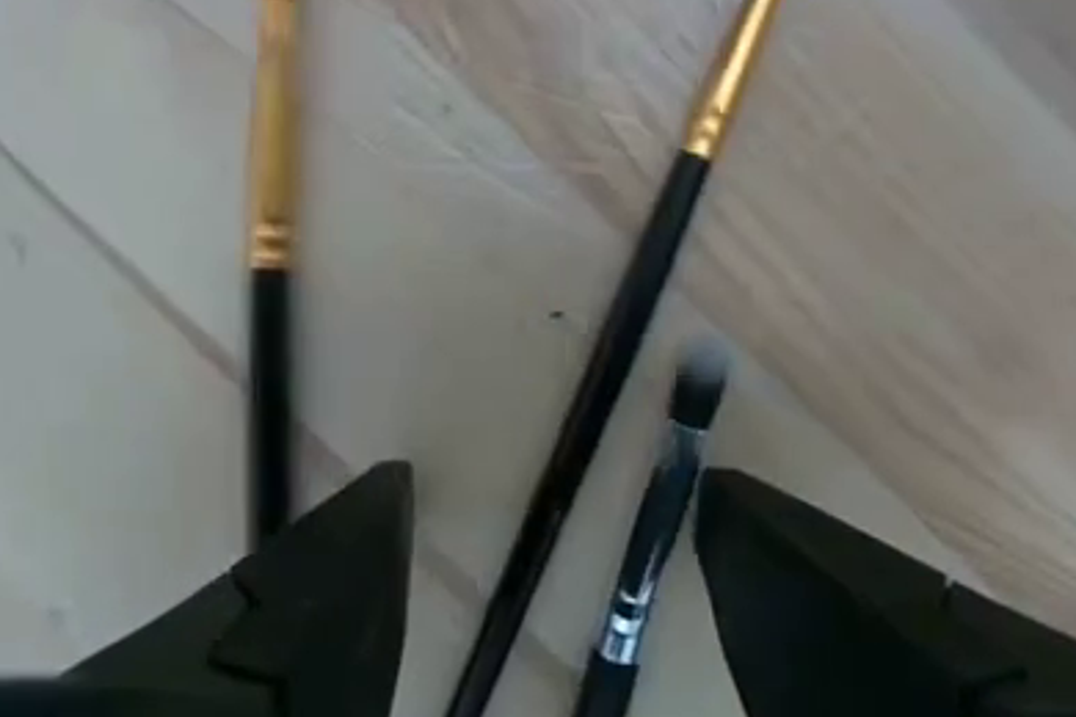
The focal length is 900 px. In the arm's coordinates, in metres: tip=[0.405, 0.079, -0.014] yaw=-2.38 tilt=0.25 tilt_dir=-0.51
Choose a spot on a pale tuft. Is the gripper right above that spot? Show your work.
Pale tuft: at (702, 365)
Spot straight below the gripper: (563, 501)
Offset right in the picture ≈ 0.016 m
Offset up in the picture ≈ 0.017 m
Picture right, in the arm's axes = (cos(yaw), sin(yaw)) = (cos(-2.38), sin(-2.38)) = (-0.724, -0.690)
Picture up, in the arm's axes = (-sin(yaw), cos(yaw)) = (0.690, -0.724)
Move = offset right · picture right + offset up · picture up = 0.016 · (-0.724, -0.690) + 0.017 · (0.690, -0.724) = (0.000, -0.023) m
Target = tip + move = (0.405, 0.079) + (0.000, -0.023) = (0.405, 0.056) m
Length of the move = √(0.000² + (-0.023)²) = 0.023 m
Lined up (within 0.02 m)? 0.023 ≥ 0.02, so no
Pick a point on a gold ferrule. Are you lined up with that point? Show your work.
Gold ferrule: at (740, 53)
Spot straight below the gripper: (563, 501)
Offset right in the picture ≈ 0.019 m
Offset up in the picture ≈ 0.052 m
Picture right, in the arm's axes = (cos(yaw), sin(yaw)) = (cos(-2.38), sin(-2.38)) = (-0.724, -0.690)
Picture up, in the arm's axes = (-sin(yaw), cos(yaw)) = (0.690, -0.724)
Move = offset right · picture right + offset up · picture up = 0.019 · (-0.724, -0.690) + 0.052 · (0.690, -0.724) = (0.022, -0.051) m
Target = tip + move = (0.405, 0.079) + (0.022, -0.051) = (0.427, 0.028) m
Length of the move = √(0.022² + (-0.051)²) = 0.056 m
Lined up (within 0.02 m)? 0.056 ≥ 0.02, so no
